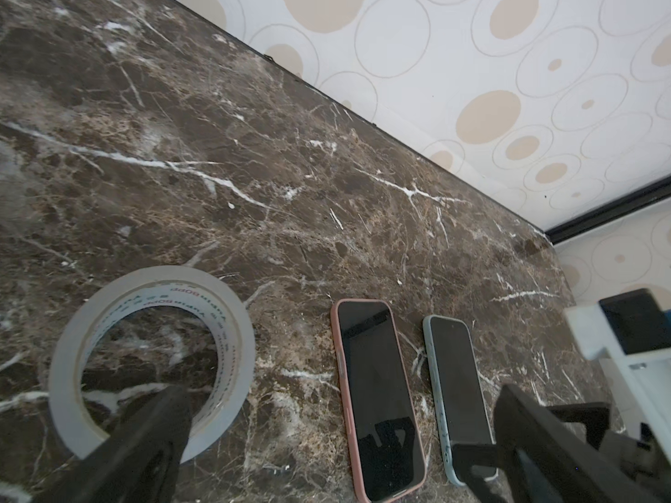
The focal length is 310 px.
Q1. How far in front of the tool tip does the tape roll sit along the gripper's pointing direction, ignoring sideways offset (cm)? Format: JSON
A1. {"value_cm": 9.0}

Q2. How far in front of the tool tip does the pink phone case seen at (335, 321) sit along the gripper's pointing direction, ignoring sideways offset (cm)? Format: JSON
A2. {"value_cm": 15.3}

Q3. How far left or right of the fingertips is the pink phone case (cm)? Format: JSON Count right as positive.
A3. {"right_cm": -0.3}

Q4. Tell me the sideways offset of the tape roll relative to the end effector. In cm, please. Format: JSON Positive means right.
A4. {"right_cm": -9.7}

